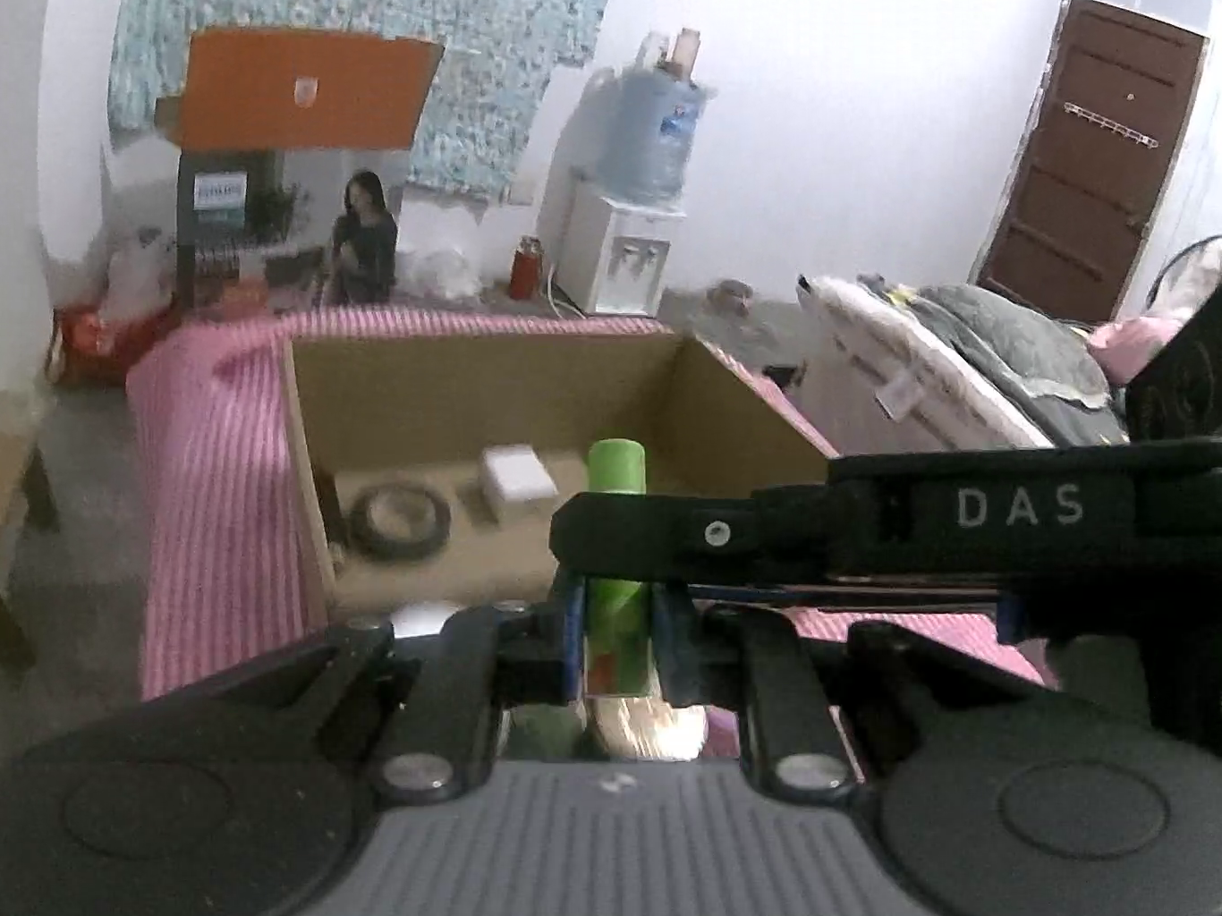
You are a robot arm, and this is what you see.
Quick check: the white charger block at x=518, y=487 wider than 10 cm? (yes/no)
no

Depth reading at the cardboard box at x=374, y=411?
approximately 43.7 cm

Estimate how far from the lens the white charger block at x=518, y=487 is.
approximately 45.2 cm

